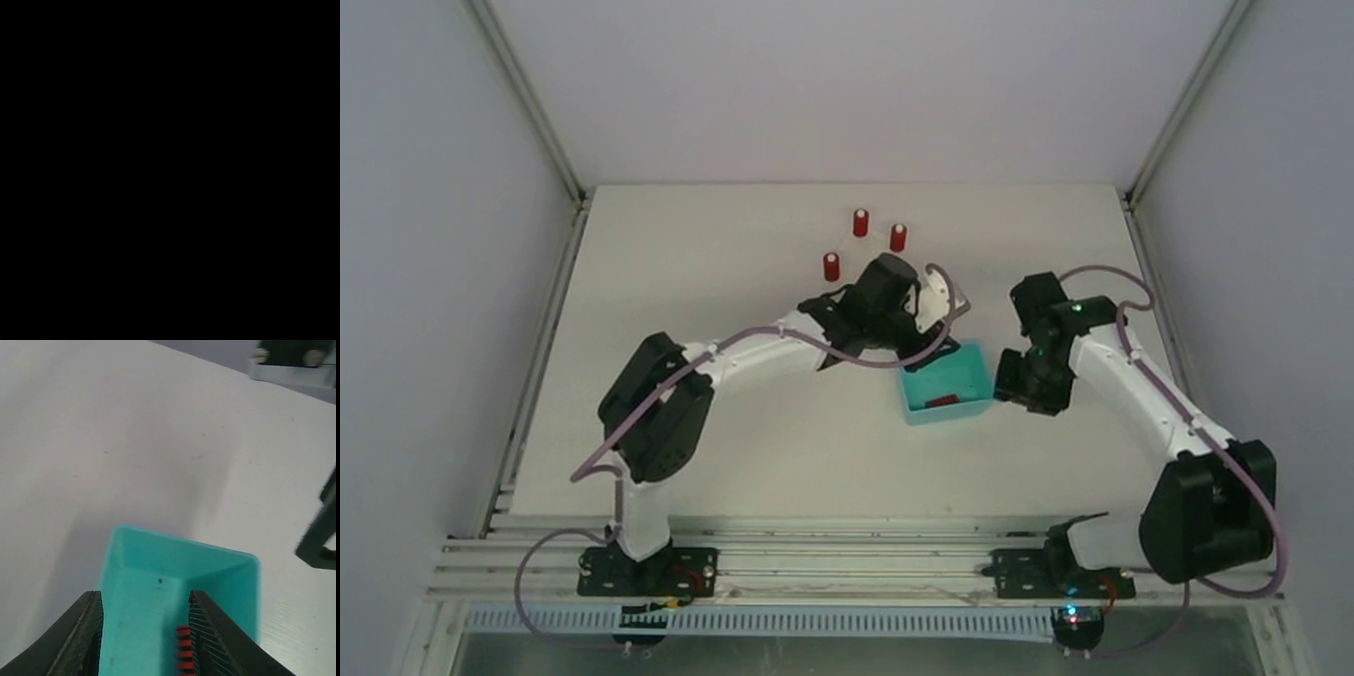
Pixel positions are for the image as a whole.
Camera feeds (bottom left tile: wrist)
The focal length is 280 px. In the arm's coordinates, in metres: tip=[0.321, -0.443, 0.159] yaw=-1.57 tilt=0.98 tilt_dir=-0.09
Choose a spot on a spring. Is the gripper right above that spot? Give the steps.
Spring: pixel (184, 650)
Going straight down, the gripper lands at: (122, 643)
Gap right in the image ≈ 0.050 m
Gap up in the image ≈ -0.005 m
Image right, in the arm's axes = (cos(yaw), sin(yaw)) = (cos(-1.57), sin(-1.57)) = (0.001, -1.000)
Image up, in the arm's axes = (-sin(yaw), cos(yaw)) = (1.000, 0.001)
Move = gap right × image right + gap up × image up = 0.050 × (0.001, -1.000) + (-0.005) × (1.000, 0.001) = (-0.005, -0.050) m
Target = tip + move = (0.321, -0.443) + (-0.005, -0.050) = (0.316, -0.493) m
Distance to move = √((-0.005)² + (-0.050)²) = 0.050 m
Lined up (within 0.02 m)? 0.050 ≥ 0.02, so no
